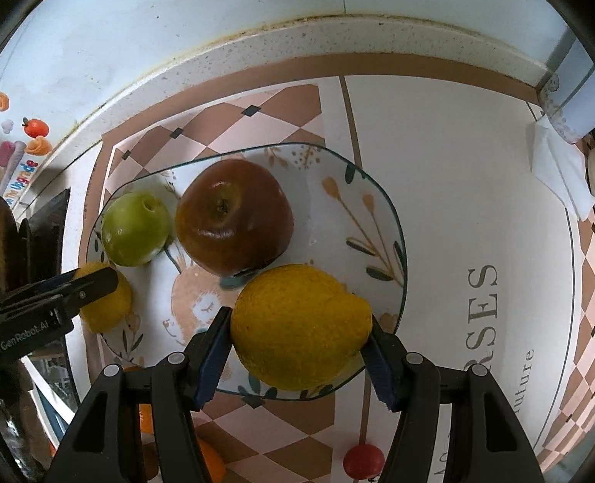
Does the green apple near (136, 228) or the surface at (291, 133) sit farther from the camera?
The surface at (291, 133)
depth of the surface at (297, 233)
Roughly 15.0 cm
the depth at the dark apple near (233, 226)?
Roughly 10.2 cm
Give the range difference of the surface at (381, 103) relative to the surface at (149, 203).
Roughly 2.2 cm
how far is it the dark apple near (233, 226) to the surface at (331, 312)
Roughly 5.5 cm
